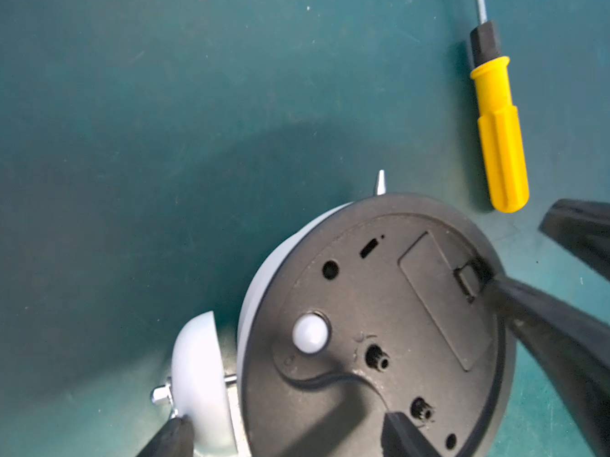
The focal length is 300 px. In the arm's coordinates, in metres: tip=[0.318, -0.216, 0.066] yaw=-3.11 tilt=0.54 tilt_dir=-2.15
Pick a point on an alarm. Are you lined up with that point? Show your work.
Alarm: pixel (354, 289)
Where the gripper would land: (290, 416)
Error right in the picture ≈ 0.024 m
Error up in the picture ≈ 0.035 m
Picture right, in the arm's axes = (cos(yaw), sin(yaw)) = (cos(-3.11), sin(-3.11)) = (-1.000, -0.032)
Picture up, in the arm's axes = (-sin(yaw), cos(yaw)) = (0.032, -1.000)
Move = error right · picture right + error up · picture up = 0.024 · (-1.000, -0.032) + 0.035 · (0.032, -1.000) = (-0.023, -0.036) m
Goal = tip + move = (0.318, -0.216) + (-0.023, -0.036) = (0.295, -0.252) m
Distance to move = √((-0.023)² + (-0.036)²) = 0.043 m
Lined up (within 0.02 m)? 0.043 ≥ 0.02, so no
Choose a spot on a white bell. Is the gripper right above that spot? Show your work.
White bell: pixel (196, 375)
Where the gripper would land: (290, 416)
Error right in the picture ≈ -0.027 m
Error up in the picture ≈ 0.010 m
Picture right, in the arm's axes = (cos(yaw), sin(yaw)) = (cos(-3.11), sin(-3.11)) = (-1.000, -0.032)
Picture up, in the arm's axes = (-sin(yaw), cos(yaw)) = (0.032, -1.000)
Move = error right · picture right + error up · picture up = -0.027 · (-1.000, -0.032) + 0.010 · (0.032, -1.000) = (0.027, -0.009) m
Goal = tip + move = (0.318, -0.216) + (0.027, -0.009) = (0.345, -0.225) m
Distance to move = √(0.027² + (-0.009)²) = 0.028 m
Lined up (within 0.02 m)? 0.028 ≥ 0.02, so no
